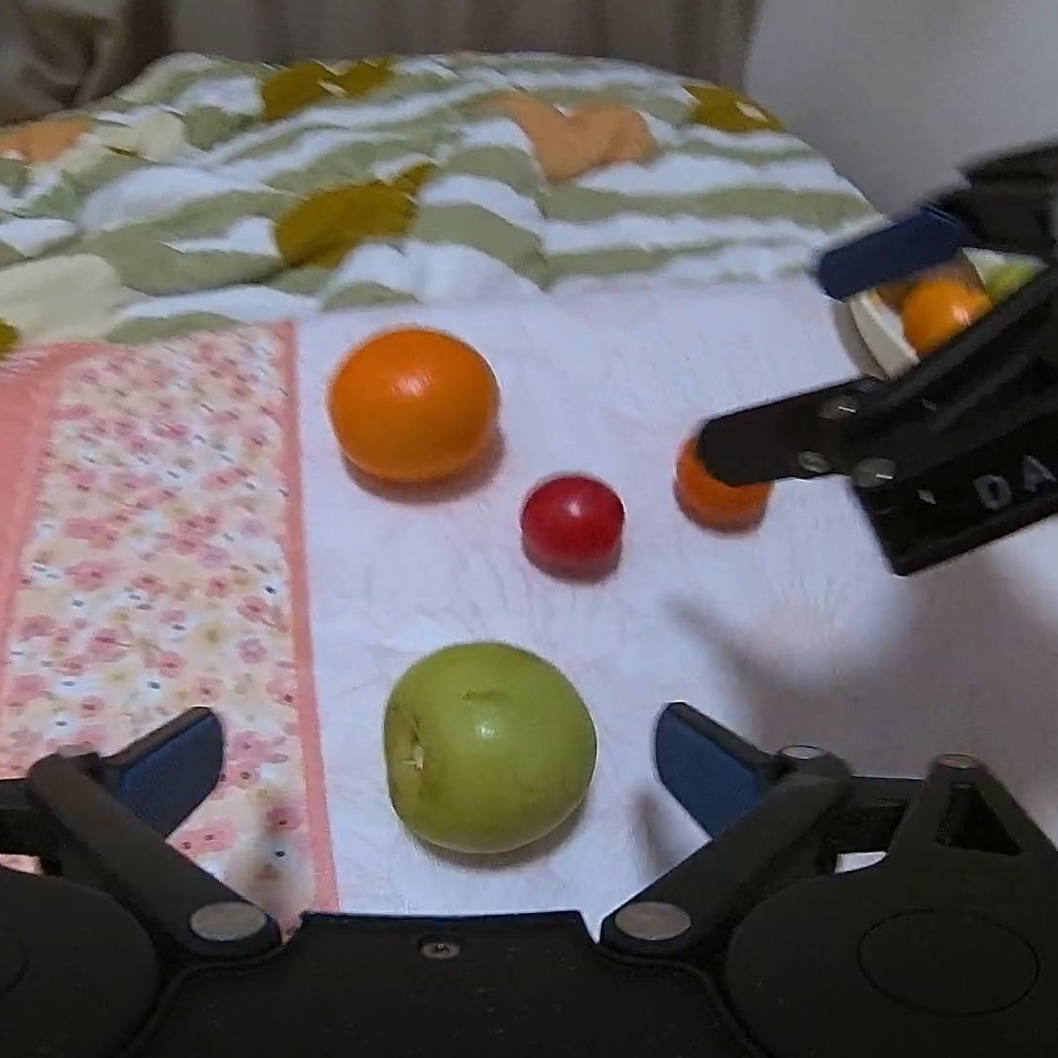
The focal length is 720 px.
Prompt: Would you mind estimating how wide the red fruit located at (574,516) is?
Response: 32 mm

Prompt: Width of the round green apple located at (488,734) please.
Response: 50 mm

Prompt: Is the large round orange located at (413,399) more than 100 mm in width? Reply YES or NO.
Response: NO

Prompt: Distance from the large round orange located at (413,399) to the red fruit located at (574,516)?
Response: 63 mm

